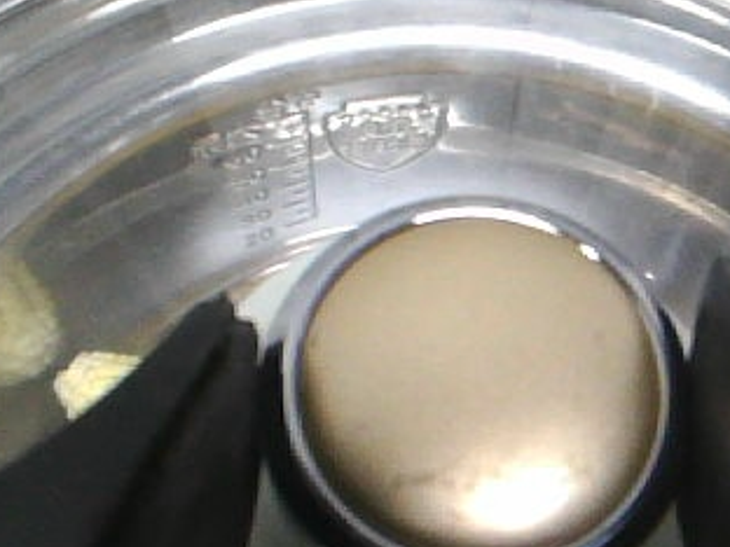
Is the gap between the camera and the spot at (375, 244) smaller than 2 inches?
no
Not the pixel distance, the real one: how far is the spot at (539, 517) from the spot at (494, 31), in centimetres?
approx. 14.7 centimetres
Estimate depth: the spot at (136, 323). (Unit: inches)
approx. 10.0 inches
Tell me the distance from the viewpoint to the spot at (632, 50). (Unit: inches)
approx. 9.0 inches
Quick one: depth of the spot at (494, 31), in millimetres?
approx. 231 millimetres
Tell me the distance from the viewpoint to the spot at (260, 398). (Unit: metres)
approx. 0.115 metres
